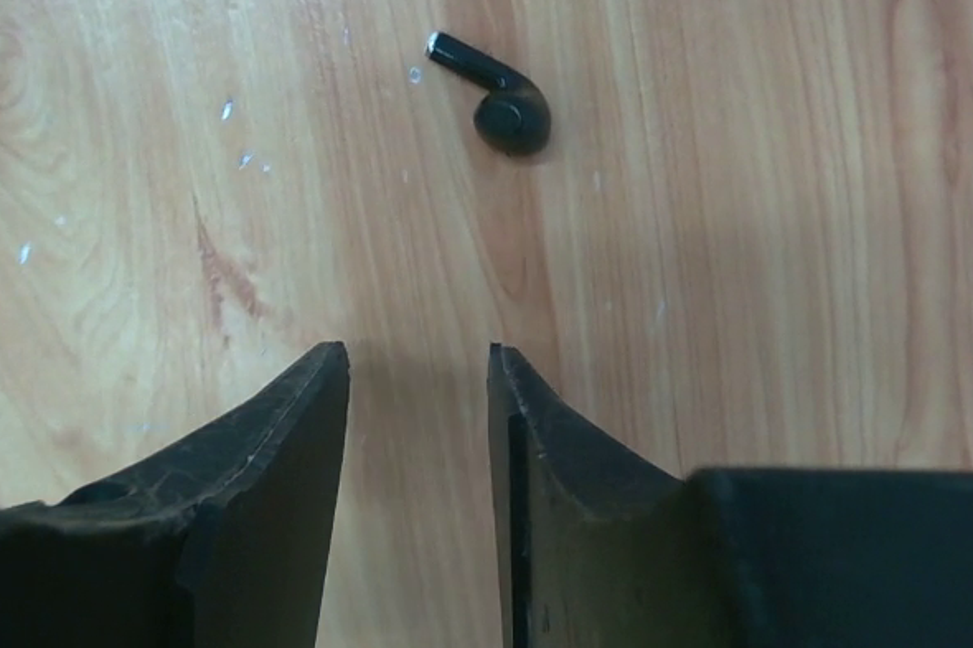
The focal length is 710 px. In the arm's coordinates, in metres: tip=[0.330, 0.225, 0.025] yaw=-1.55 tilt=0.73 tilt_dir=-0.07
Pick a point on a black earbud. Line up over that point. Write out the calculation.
Black earbud: pixel (512, 117)
Where the gripper would land: (410, 352)
Offset right in the image ≈ 0.022 m
Offset up in the image ≈ 0.052 m
Image right, in the arm's axes = (cos(yaw), sin(yaw)) = (cos(-1.55), sin(-1.55)) = (0.021, -1.000)
Image up, in the arm's axes = (-sin(yaw), cos(yaw)) = (1.000, 0.021)
Move = offset right × image right + offset up × image up = 0.022 × (0.021, -1.000) + 0.052 × (1.000, 0.021) = (0.052, -0.021) m
Target = tip + move = (0.330, 0.225) + (0.052, -0.021) = (0.382, 0.204) m
Length of the move = √(0.052² + (-0.021)²) = 0.056 m
Lined up to begin with (within 0.02 m)? 0.056 ≥ 0.02, so no
